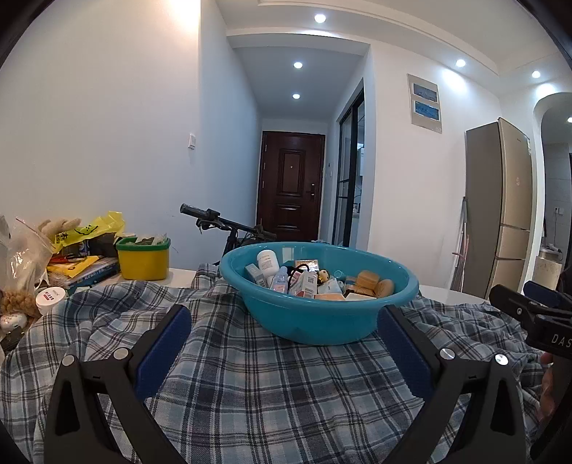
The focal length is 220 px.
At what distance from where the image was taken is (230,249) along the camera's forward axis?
0.870m

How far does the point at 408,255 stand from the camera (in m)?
1.591

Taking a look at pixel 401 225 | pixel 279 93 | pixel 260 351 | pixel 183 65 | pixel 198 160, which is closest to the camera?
pixel 260 351

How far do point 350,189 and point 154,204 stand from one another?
2148mm

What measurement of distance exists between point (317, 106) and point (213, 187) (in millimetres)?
2457

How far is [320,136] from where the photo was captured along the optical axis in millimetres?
3995

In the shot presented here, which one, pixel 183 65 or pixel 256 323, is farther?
pixel 183 65

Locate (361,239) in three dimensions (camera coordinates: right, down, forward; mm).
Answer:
(608, 62, 1738)

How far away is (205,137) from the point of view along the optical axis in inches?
57.70

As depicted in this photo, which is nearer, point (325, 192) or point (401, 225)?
point (401, 225)

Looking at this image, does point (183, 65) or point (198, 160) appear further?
point (198, 160)

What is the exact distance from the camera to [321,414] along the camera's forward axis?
166mm

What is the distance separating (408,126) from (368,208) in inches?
30.05

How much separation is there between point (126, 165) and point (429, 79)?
2289 mm

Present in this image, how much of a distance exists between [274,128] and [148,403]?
444.2 centimetres

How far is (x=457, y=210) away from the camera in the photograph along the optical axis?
151.1cm

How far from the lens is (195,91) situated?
1152mm

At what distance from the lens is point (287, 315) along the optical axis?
0.262 metres

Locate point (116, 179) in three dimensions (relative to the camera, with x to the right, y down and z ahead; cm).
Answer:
(-64.4, -21.0, 65.6)

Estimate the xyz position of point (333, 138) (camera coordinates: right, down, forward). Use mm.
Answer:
(779, -1532, 3367)

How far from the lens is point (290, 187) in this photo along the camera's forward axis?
4178mm

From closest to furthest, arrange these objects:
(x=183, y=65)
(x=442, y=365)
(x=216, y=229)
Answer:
(x=442, y=365), (x=183, y=65), (x=216, y=229)

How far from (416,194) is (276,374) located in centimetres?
171.1
